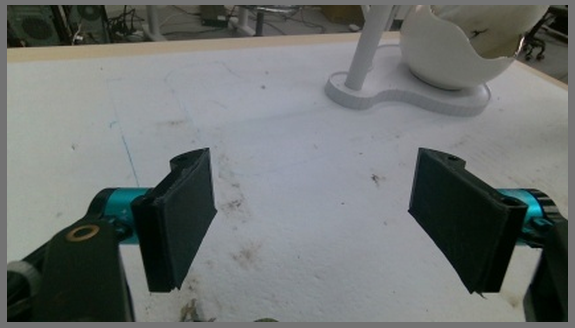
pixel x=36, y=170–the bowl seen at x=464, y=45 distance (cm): 39.1
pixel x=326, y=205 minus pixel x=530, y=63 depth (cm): -232.9
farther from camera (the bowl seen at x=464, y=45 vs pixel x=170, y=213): bowl seen at x=464, y=45
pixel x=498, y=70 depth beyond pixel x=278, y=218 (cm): 12.7
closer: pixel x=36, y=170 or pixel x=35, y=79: pixel x=36, y=170
